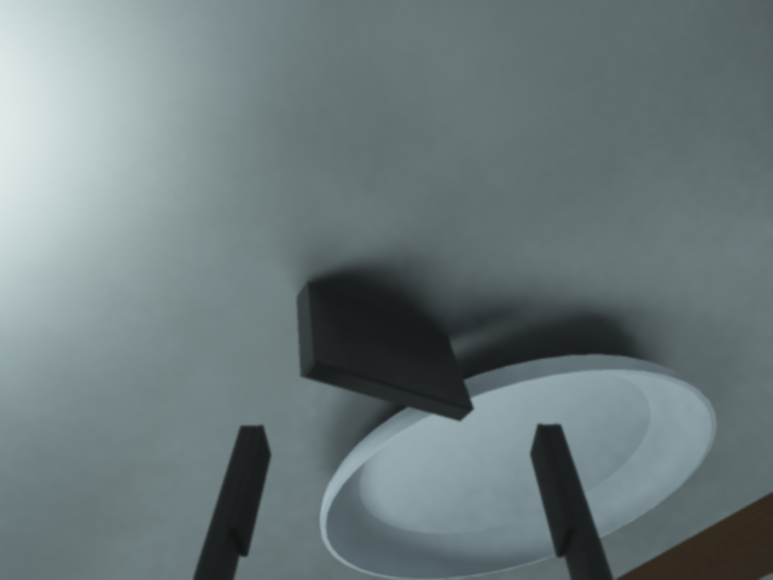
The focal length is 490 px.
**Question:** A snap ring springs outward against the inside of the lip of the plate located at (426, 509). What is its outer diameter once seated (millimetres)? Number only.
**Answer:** 184

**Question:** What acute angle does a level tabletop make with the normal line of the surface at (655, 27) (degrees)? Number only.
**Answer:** 90

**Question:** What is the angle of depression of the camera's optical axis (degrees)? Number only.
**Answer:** 48

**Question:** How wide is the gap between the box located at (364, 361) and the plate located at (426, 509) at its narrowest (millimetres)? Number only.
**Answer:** 5

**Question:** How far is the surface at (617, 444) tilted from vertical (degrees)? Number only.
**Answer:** 90

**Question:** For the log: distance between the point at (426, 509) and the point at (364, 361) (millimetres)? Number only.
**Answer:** 159

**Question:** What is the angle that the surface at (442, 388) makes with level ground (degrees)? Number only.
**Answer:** 90

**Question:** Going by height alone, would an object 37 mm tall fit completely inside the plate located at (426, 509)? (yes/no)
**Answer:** no

